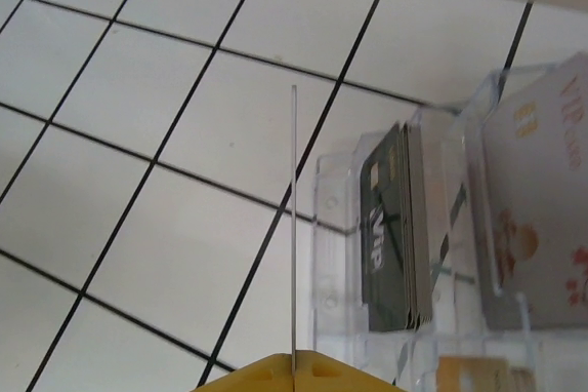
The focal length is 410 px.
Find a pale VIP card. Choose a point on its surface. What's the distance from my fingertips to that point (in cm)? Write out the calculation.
Where the fingertips would meet: pixel (293, 375), depth ≈ 9.3 cm
Pale VIP card: pixel (547, 139), depth ≈ 14.2 cm
Ahead = object depth − fingertip depth = 14.2 − 9.3 = 4.9 cm
Right of the fingertips ≈ 9.1 cm
Down from the fingertips ≈ -6.5 cm
Straight-line distance = √(ahead² + right² + down²) = √(4.9² + 9.1² + (-6.5)²) = 12.2 cm
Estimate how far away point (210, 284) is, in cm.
25.1
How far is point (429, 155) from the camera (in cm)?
25.2
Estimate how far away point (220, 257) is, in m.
0.26
